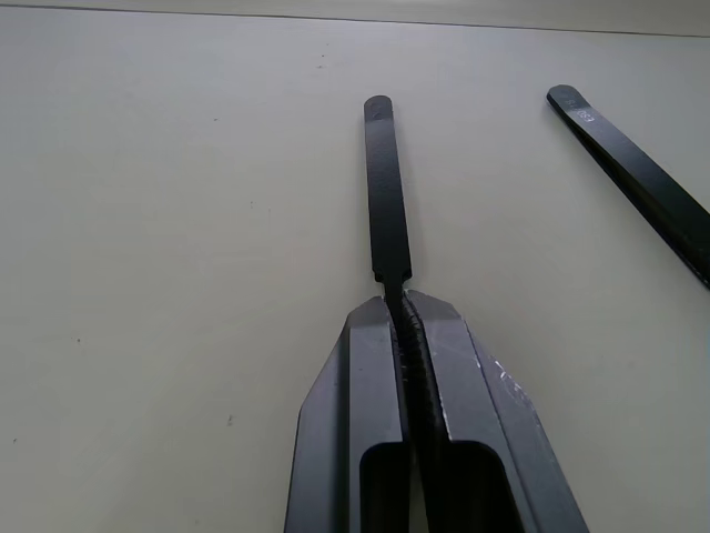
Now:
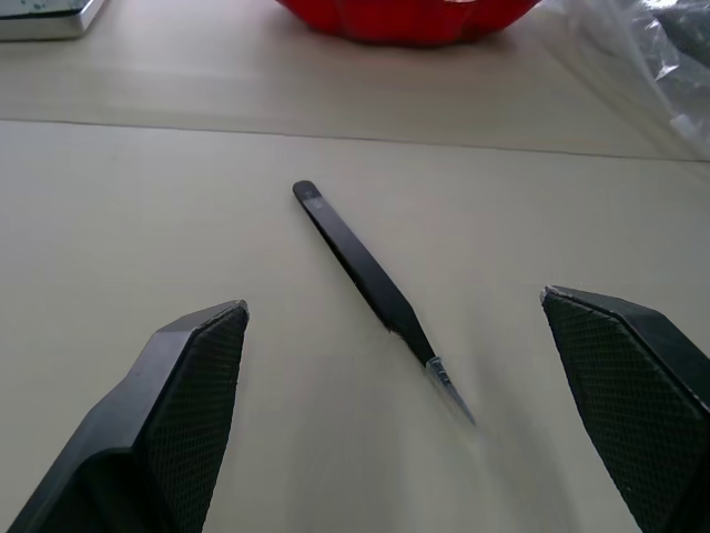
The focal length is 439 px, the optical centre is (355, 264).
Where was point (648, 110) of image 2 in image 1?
out of view
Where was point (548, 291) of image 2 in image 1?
out of view
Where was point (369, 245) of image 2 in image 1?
[668, 174]
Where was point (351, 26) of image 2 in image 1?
out of view
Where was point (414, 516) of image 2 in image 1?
out of view
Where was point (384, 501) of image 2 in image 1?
out of view
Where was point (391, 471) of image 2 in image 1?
out of view
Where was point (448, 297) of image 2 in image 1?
out of view
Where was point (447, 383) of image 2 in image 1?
out of view
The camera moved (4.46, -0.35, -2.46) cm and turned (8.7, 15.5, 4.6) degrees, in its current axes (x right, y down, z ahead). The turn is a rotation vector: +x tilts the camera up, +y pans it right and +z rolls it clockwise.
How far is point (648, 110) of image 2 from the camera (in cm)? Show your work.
Match in image 1: out of view, so can't triangulate
Depth: about 24.4 cm
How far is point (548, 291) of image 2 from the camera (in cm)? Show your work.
Match in image 1: out of view, so can't triangulate
Depth: about 10.1 cm
